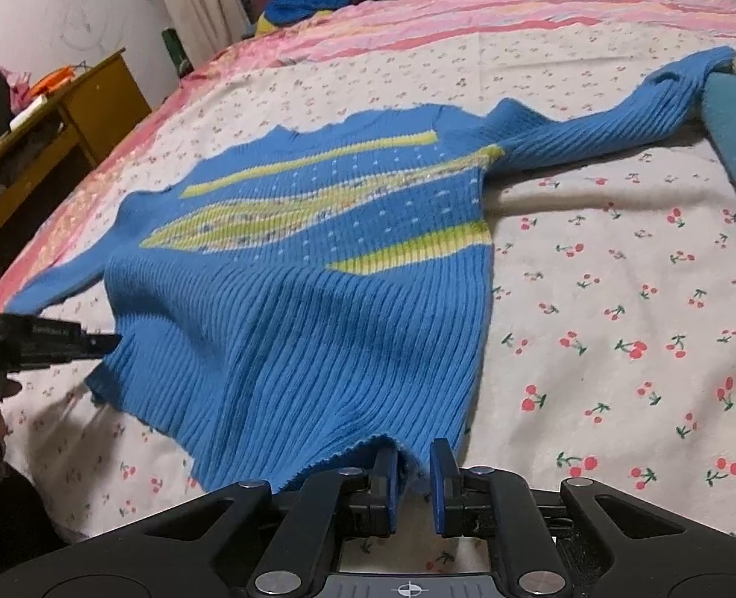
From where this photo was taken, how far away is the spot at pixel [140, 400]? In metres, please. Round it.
0.30 metres

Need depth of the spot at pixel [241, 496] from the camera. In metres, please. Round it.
0.08 metres

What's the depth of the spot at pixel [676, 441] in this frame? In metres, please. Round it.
0.16 metres

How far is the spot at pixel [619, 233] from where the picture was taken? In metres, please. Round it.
0.27 metres

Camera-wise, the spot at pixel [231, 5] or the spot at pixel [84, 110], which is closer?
the spot at pixel [84, 110]

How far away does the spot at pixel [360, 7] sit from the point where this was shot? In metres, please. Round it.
1.16 metres

